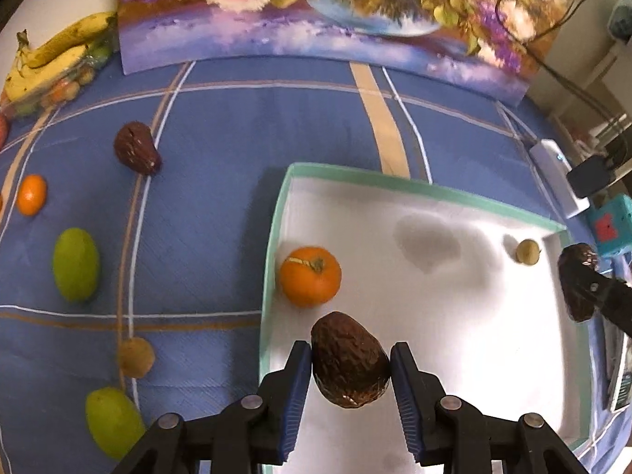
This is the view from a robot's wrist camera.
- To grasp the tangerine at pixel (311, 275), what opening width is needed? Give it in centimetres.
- 3.6 cm
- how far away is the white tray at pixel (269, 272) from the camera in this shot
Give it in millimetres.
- 151 mm
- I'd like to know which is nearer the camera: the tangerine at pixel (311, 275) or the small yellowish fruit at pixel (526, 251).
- the tangerine
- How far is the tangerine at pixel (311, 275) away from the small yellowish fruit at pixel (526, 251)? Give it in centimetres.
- 19.9 cm
